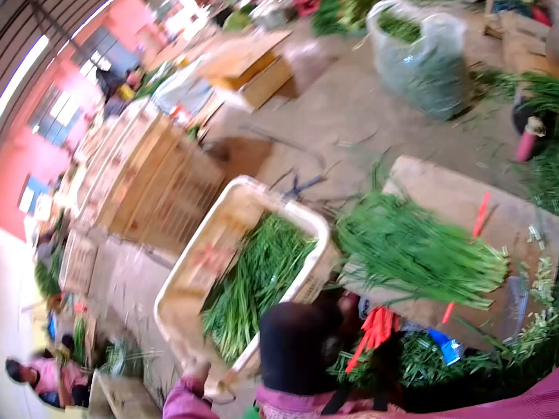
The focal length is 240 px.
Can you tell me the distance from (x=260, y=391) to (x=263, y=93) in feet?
5.747

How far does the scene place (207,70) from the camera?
1.511 m

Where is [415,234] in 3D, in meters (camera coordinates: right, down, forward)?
(0.327, 0.061, 0.510)

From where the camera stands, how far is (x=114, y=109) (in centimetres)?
273.3

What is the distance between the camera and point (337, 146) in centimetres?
123.6

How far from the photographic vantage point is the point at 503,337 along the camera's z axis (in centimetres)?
32.4

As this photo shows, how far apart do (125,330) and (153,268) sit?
0.586 meters

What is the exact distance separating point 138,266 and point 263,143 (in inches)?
54.81

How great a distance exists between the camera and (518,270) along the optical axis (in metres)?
0.367

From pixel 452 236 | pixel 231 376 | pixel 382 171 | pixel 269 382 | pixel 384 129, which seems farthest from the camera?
pixel 384 129

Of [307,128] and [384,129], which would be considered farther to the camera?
[307,128]

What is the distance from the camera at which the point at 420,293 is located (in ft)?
1.589

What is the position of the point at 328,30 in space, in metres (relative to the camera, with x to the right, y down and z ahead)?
(0.437, -1.753, 1.834)

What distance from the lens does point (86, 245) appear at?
2.187 metres

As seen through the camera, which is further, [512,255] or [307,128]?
[307,128]

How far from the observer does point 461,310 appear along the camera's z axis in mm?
418

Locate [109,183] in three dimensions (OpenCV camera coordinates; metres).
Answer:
(-0.800, -0.122, 0.915)

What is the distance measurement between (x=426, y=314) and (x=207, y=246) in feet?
2.657

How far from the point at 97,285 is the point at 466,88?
321.1cm

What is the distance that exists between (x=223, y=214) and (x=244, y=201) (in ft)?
0.326

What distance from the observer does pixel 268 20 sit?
2504 mm

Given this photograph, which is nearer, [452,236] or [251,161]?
[452,236]

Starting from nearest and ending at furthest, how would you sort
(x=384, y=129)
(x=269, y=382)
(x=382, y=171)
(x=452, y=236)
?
(x=269, y=382)
(x=452, y=236)
(x=382, y=171)
(x=384, y=129)
